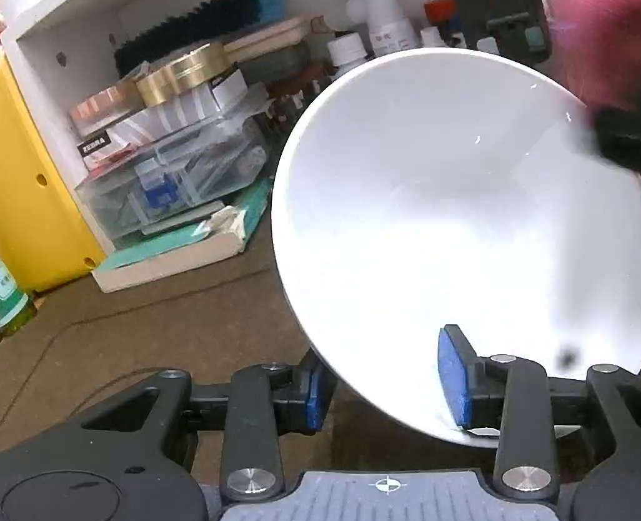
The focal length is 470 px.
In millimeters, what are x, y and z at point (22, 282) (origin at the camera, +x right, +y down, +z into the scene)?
(-321, 27, 426)

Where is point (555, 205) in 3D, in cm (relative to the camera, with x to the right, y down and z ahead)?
(8.1, -1.9, 14.7)

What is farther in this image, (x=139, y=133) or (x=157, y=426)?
(x=139, y=133)

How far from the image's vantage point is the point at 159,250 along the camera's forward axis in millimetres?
348

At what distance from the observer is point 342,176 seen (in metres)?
0.133

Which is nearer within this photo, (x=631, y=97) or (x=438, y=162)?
(x=631, y=97)

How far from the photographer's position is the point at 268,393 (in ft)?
0.303

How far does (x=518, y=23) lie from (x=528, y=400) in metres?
0.302

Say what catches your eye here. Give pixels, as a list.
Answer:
- white bowl [462,208]

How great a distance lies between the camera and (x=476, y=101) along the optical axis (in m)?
0.148

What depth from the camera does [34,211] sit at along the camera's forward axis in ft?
1.255

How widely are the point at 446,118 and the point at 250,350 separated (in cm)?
15.0

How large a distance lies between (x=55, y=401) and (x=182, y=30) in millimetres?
348

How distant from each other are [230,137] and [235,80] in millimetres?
66

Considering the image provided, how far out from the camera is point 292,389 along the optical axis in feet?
0.336

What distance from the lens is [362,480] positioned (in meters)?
0.062

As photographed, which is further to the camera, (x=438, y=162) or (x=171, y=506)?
(x=438, y=162)

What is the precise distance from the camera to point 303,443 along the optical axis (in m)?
0.172
